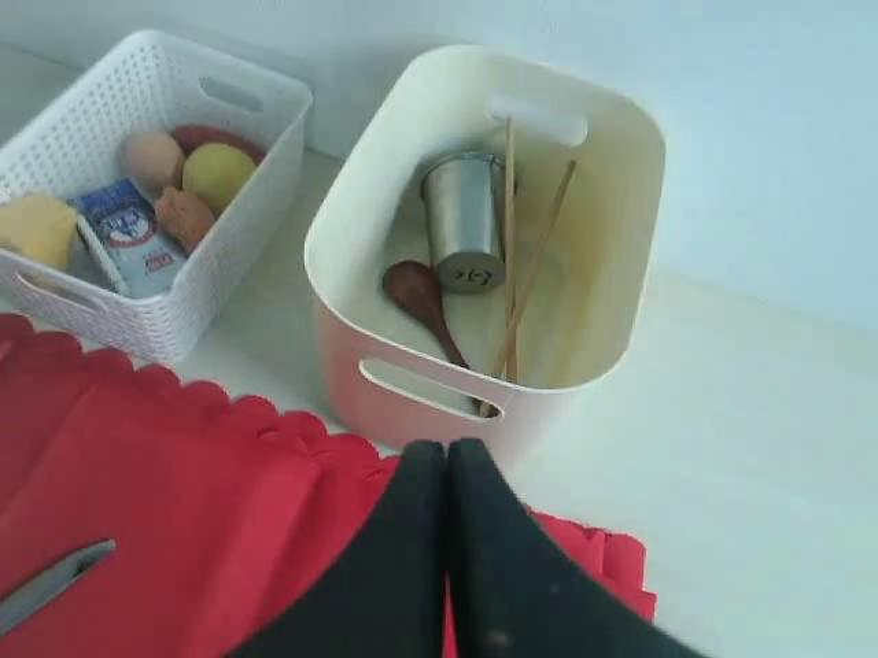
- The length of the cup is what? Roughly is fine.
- approximately 105 mm
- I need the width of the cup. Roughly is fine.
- approximately 55 mm
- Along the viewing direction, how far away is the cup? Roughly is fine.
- approximately 479 mm
